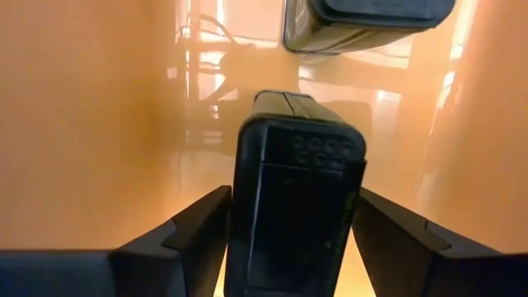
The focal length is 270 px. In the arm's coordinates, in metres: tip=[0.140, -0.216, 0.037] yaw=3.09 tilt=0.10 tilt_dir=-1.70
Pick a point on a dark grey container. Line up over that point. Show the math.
Dark grey container: at (294, 205)
Where the gripper would land: (290, 195)
Offset right in the picture ~ -0.001 m
Offset up in the picture ~ 0.009 m, ignoring height (the point only appears below the landing spot because of the viewpoint)
Picture right, in the arm's axes = (cos(yaw), sin(yaw)) = (cos(3.09), sin(3.09)) = (-0.999, 0.052)
Picture up, in the arm's axes = (-sin(yaw), cos(yaw)) = (-0.052, -0.999)
Move = offset right * picture right + offset up * picture up = -0.001 * (-0.999, 0.052) + 0.009 * (-0.052, -0.999) = (0.001, -0.009) m
Goal = tip + move = (0.140, -0.216) + (0.001, -0.009) = (0.141, -0.225) m
Length of the move = sqrt(0.001**2 + (-0.009)**2) = 0.009 m
Lined up to begin with (within 0.02 m)? 0.009 < 0.02, so yes
